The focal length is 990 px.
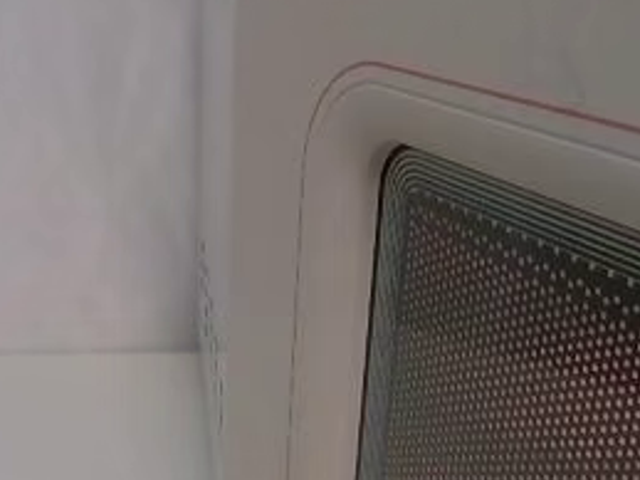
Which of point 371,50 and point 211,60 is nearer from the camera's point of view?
point 371,50

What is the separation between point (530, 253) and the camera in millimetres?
177

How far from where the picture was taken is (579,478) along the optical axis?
0.570ft

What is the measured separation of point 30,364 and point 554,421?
41.7 centimetres

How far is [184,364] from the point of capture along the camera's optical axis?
55.3 centimetres

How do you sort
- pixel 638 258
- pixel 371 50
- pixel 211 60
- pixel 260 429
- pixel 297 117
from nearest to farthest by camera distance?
pixel 638 258, pixel 371 50, pixel 297 117, pixel 260 429, pixel 211 60

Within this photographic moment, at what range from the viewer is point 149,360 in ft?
1.83

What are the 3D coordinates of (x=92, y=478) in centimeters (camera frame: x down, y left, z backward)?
(10.8, 10.3, -43.3)

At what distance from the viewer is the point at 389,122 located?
0.20 meters

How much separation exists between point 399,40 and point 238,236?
0.08 metres

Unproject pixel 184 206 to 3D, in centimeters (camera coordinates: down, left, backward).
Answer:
(-1.8, 7.6, -54.6)

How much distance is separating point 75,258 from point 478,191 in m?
0.40

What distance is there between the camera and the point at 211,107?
0.53 meters

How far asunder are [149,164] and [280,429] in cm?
30.8

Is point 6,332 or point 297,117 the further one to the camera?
point 6,332

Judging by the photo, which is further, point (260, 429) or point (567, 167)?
point (260, 429)

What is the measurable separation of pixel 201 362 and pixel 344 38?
1.217 ft

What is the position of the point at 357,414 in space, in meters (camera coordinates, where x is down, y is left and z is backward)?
(0.042, -0.009, -0.235)

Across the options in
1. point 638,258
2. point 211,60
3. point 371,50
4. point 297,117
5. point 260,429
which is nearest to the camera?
point 638,258

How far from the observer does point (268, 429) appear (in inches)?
10.06

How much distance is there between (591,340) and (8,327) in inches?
17.51

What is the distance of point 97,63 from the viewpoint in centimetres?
51.1

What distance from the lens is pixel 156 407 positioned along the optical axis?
19.80 inches
